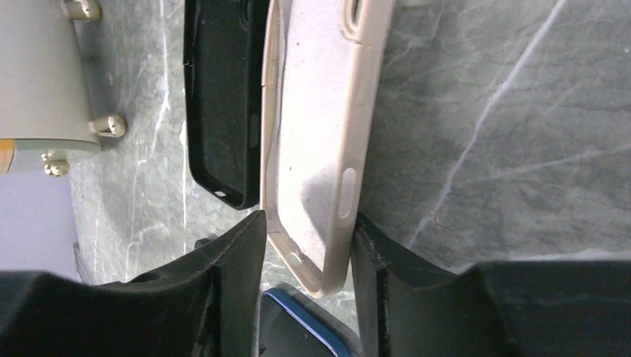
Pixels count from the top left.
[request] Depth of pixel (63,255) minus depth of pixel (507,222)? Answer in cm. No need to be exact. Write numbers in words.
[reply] sixty centimetres
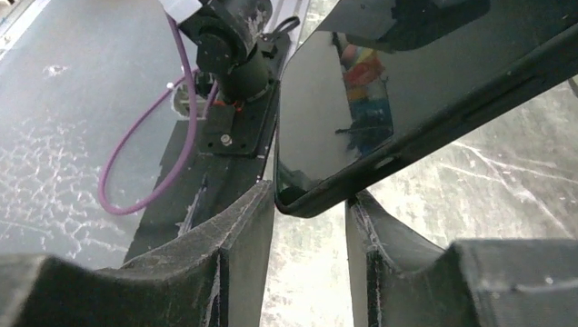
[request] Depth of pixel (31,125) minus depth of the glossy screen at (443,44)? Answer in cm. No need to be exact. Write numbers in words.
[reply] forty-six centimetres
